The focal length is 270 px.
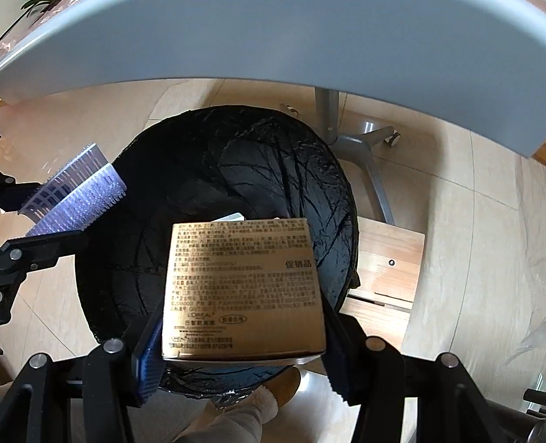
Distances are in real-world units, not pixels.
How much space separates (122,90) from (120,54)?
156.2 cm

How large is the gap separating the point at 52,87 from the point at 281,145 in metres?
0.186

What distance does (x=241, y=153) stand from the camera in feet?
0.893

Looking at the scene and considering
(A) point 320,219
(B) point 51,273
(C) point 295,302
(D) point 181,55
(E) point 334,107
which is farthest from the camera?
(B) point 51,273

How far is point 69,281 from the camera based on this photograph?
0.968 metres

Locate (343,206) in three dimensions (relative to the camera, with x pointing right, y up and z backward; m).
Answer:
(0.050, 0.011, -0.188)

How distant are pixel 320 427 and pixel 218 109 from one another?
900 millimetres

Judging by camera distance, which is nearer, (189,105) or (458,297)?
(458,297)

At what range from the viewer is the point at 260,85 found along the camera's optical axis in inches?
42.85

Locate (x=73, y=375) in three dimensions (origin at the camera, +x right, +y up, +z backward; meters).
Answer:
(-0.060, -0.048, -0.055)

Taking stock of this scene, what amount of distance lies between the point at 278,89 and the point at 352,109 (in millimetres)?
328

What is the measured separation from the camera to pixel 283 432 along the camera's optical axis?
0.676 m

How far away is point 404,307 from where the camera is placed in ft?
1.191

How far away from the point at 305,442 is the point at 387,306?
2.147 feet

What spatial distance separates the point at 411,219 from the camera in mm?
831

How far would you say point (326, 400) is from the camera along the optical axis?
2.294 ft

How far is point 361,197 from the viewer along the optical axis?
33.67 inches

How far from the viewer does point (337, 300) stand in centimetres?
16.2

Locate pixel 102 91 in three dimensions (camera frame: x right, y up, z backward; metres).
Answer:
(-1.023, 0.821, -1.272)

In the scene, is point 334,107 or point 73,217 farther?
point 334,107

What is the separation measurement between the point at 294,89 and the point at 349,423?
1.272 metres

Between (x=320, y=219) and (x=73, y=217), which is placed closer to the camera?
(x=73, y=217)

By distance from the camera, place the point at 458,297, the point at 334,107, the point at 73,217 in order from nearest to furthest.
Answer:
1. the point at 73,217
2. the point at 334,107
3. the point at 458,297
